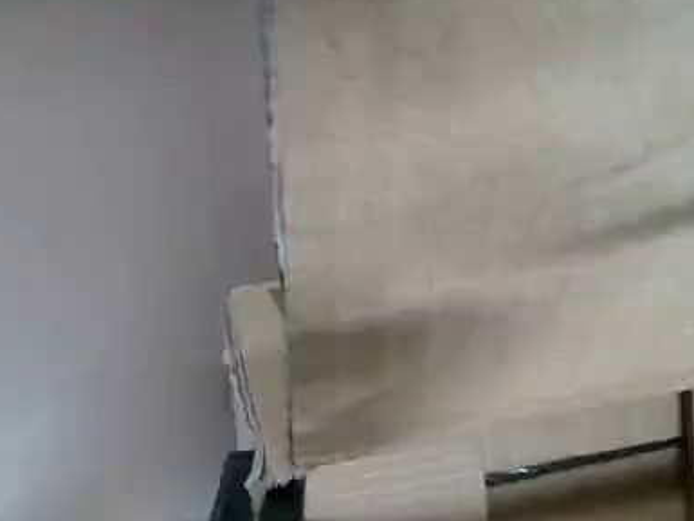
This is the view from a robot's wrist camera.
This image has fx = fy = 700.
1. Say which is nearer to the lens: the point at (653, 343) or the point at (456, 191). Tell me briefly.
The point at (456, 191) is nearer the lens.
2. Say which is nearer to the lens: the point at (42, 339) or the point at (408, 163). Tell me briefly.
The point at (408, 163) sits closer.
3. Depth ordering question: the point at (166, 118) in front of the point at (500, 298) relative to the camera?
No
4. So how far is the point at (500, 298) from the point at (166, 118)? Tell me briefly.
About 11.4 inches, straight-line.
